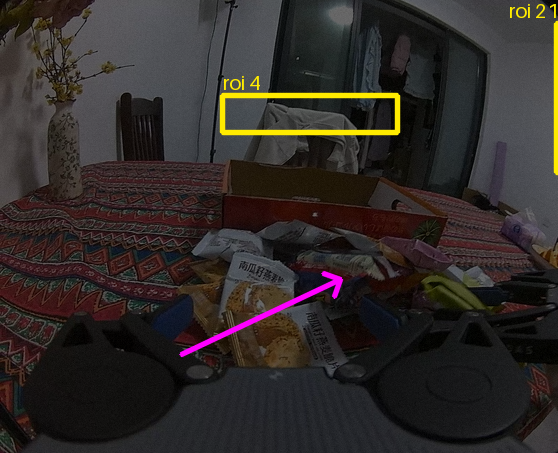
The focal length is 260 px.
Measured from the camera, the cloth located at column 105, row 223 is 325 millimetres away.
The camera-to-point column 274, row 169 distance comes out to 497 millimetres.
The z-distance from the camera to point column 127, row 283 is 224 millimetres.
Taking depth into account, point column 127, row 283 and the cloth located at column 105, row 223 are 160 millimetres apart.
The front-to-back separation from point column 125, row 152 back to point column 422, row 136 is 2600 millimetres.
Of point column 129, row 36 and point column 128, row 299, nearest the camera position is point column 128, row 299.
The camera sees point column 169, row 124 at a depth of 1259 millimetres.
